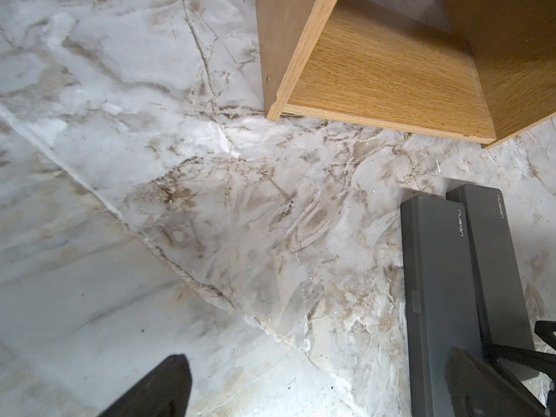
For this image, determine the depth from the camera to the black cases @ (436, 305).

It's about 24.6 cm away.

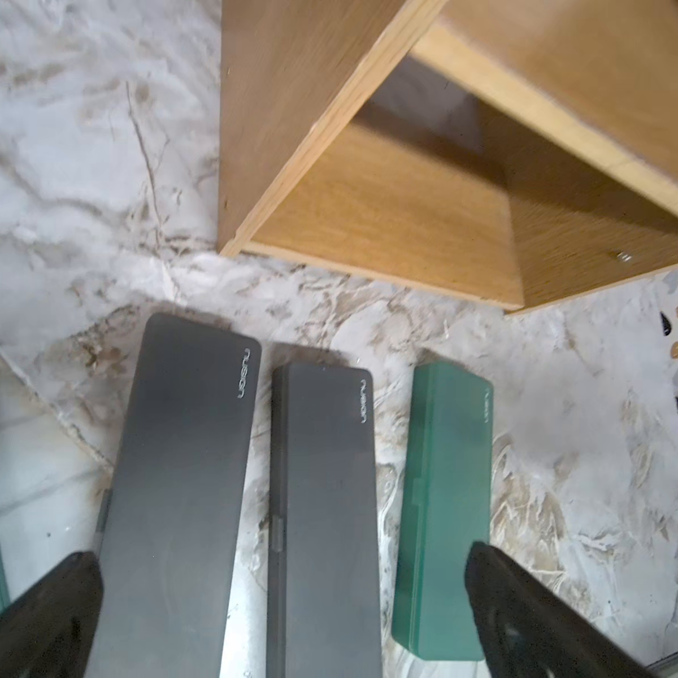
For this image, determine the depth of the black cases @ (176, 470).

It's about 19.8 cm away.

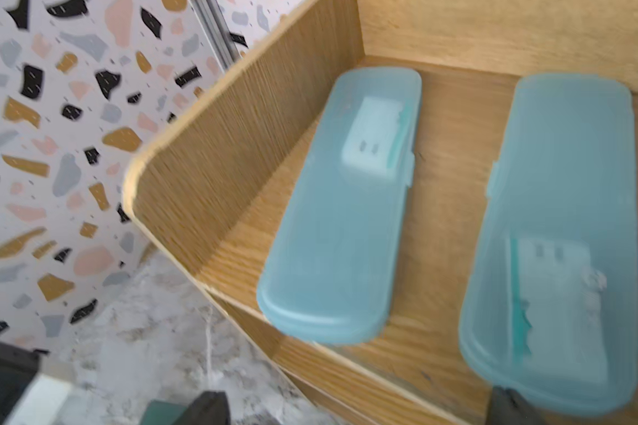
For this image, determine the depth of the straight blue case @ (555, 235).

It's about 19.9 cm away.

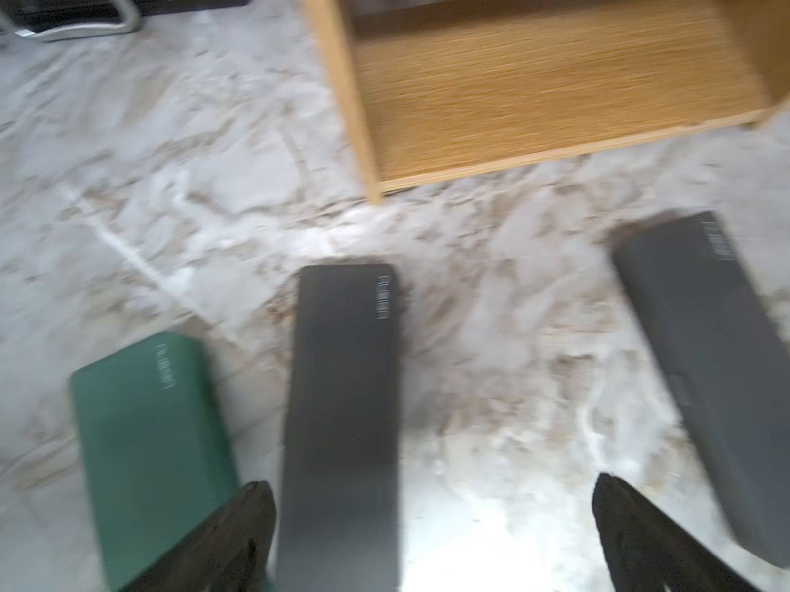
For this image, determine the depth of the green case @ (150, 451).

It's about 19.3 cm away.

